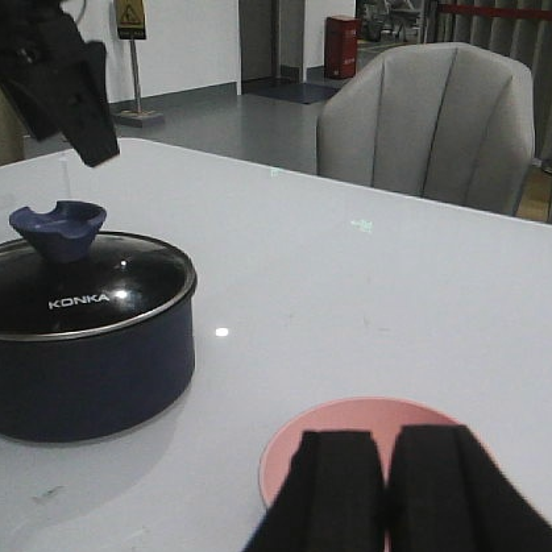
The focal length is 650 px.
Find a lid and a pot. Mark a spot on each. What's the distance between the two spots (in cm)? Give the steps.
Lid: at (12, 295), depth ~ 43.3 cm
Pot: at (74, 315), depth ~ 42.0 cm
Gap in the image plane ~ 4.8 cm
Depth gap = 43.3 - 42.0 = 1.3 cm
Straight-line distance = sqrt(gap in the image plane**2 + depth gap**2) = sqrt(4.8**2 + 1.3**2) = 5.0 cm
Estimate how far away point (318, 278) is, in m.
0.71
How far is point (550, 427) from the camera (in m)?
0.51
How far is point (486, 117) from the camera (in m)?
1.36
